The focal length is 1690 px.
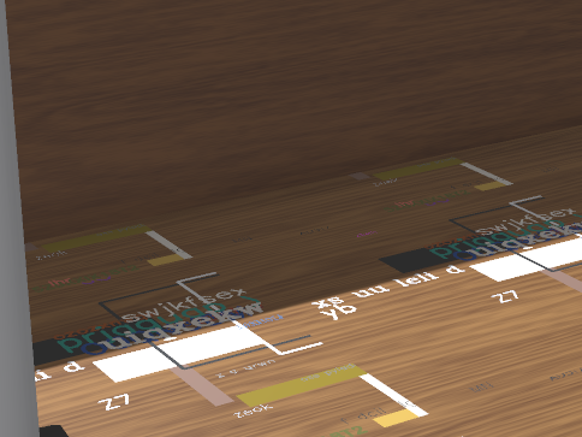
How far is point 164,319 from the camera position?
3.255 ft

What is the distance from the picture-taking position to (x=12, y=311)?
20.21 inches

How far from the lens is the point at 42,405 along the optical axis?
2.923ft

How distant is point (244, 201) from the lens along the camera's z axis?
1.180 metres

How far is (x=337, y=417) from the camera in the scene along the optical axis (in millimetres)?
873

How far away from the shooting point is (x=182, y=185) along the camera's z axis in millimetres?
1159

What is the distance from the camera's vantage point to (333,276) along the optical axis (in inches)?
41.36

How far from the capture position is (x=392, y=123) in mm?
1238

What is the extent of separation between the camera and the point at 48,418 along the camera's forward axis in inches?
34.51
